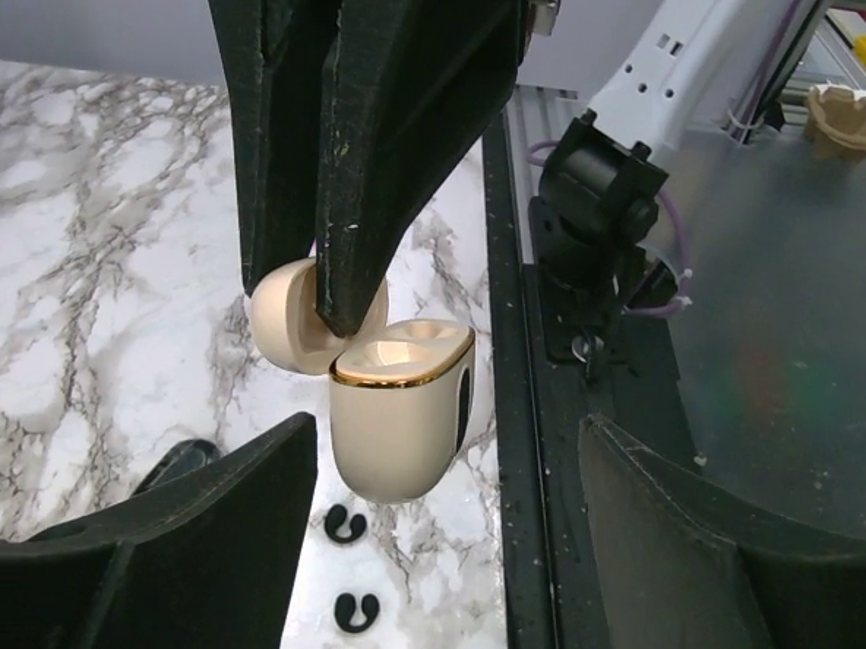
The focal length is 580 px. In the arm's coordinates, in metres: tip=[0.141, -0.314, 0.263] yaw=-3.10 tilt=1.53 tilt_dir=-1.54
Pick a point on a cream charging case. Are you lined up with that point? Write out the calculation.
Cream charging case: at (401, 386)
Going straight down, the gripper lands at: (447, 429)
Offset right in the picture ≈ -0.012 m
Offset up in the picture ≈ -0.018 m (as if seen from straight overhead; perspective puts the point's pixel above the landing spot)
Picture right, in the arm's axes = (cos(yaw), sin(yaw)) = (cos(-3.10), sin(-3.10)) = (-0.999, -0.042)
Picture up, in the arm's axes = (-sin(yaw), cos(yaw)) = (0.042, -0.999)
Move = offset right × picture right + offset up × picture up = -0.012 × (-0.999, -0.042) + (-0.018) × (0.042, -0.999) = (0.011, 0.018) m
Target = tip + move = (0.141, -0.314) + (0.011, 0.018) = (0.152, -0.296) m
Length of the move = √(0.011² + 0.018²) = 0.021 m
Lined up (within 0.02 m)? 0.021 ≥ 0.02, so no
